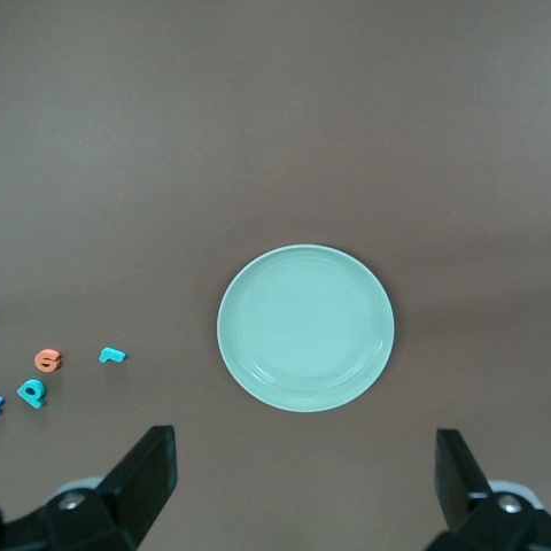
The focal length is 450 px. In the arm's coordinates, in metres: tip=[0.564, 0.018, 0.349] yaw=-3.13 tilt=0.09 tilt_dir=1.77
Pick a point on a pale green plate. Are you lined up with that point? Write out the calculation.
Pale green plate: at (304, 324)
Going straight down, the gripper lands at: (321, 269)
Error right in the picture ≈ -0.021 m
Error up in the picture ≈ -0.066 m
Picture right, in the arm's axes = (cos(yaw), sin(yaw)) = (cos(-3.13), sin(-3.13)) = (-1.000, -0.012)
Picture up, in the arm's axes = (-sin(yaw), cos(yaw)) = (0.012, -1.000)
Move = error right × picture right + error up × picture up = -0.021 × (-1.000, -0.012) + (-0.066) × (0.012, -1.000) = (0.020, 0.066) m
New position = tip + move = (0.564, 0.018) + (0.020, 0.066) = (0.584, 0.084) m
Length of the move = √(0.020² + 0.066²) = 0.069 m
Lined up (within 0.02 m)? 0.069 ≥ 0.02, so no
